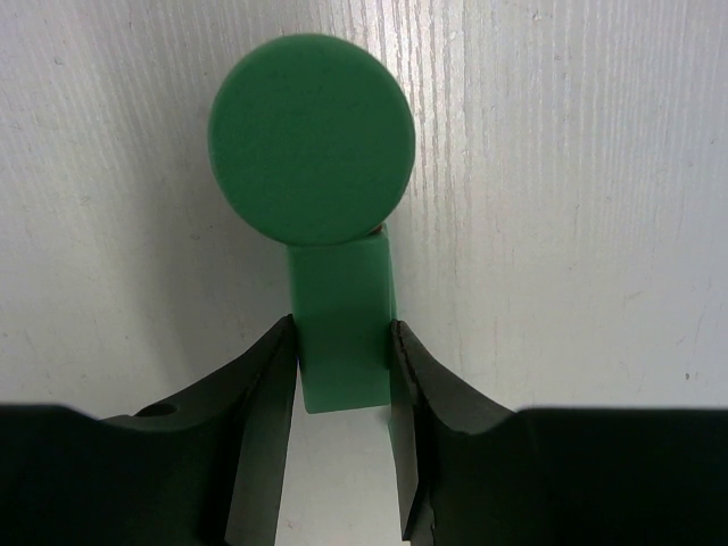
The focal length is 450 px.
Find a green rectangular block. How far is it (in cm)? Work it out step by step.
Location: (342, 286)
Edges: (297, 328), (395, 317)
Size in the image = √((395 - 297)² + (328 - 317)²) = 99 px
Physical size ≈ 3.1 cm
Distance = focal length · physical size / size in the image = 450 · 3.1 / 99 = 14.1 cm
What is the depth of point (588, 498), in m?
0.030
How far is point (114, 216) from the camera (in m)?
0.150
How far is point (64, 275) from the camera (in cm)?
15.6
